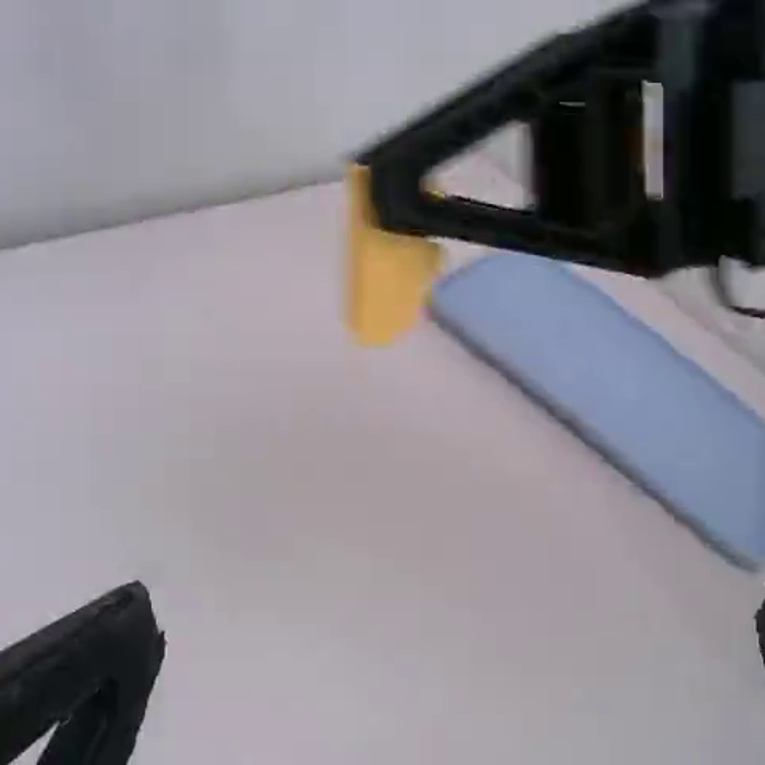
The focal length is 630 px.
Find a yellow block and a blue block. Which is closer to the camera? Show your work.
Yellow block: pixel (392, 266), depth ~ 18.3 cm
Blue block: pixel (665, 423), depth ~ 61.4 cm
Depths: 18.3 < 61.4
Answer: yellow block
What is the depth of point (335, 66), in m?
0.55
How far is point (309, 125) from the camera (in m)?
0.58
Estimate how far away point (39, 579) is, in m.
0.26
